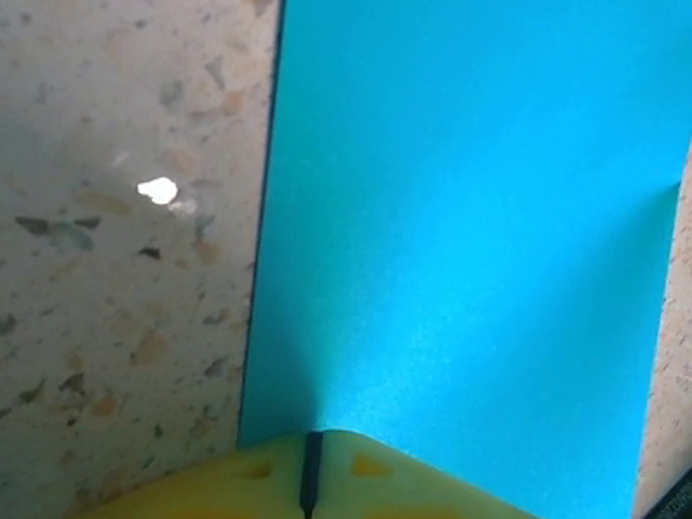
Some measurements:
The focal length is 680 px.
Need the left-right offset of the paper at 490,148 wrt the fingertips. 2 centimeters to the right
How far above or below the gripper's pointing line does the paper at 490,148 sit in the in-hand camera? 4 centimeters up
